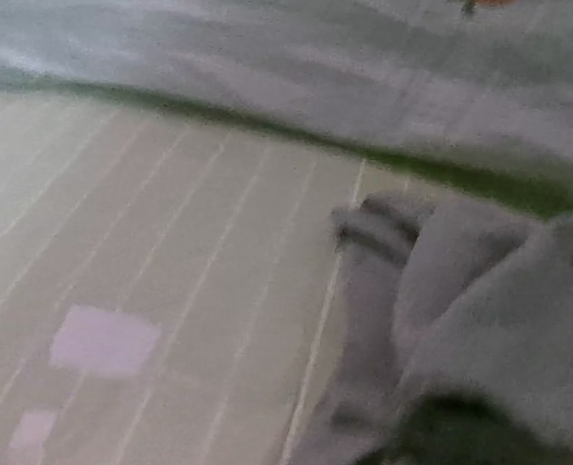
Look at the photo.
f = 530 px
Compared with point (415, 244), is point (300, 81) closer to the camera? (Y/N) N
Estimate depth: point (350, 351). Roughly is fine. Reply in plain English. Point (350, 351) sits about 28cm away.
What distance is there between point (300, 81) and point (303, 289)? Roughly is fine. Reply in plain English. It comes to 22cm.
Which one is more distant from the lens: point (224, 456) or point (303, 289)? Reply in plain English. Point (303, 289) lies farther out.
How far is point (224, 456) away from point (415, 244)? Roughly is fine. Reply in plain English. Just about 16cm.
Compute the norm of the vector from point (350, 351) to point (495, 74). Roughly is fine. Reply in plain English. Around 27cm.
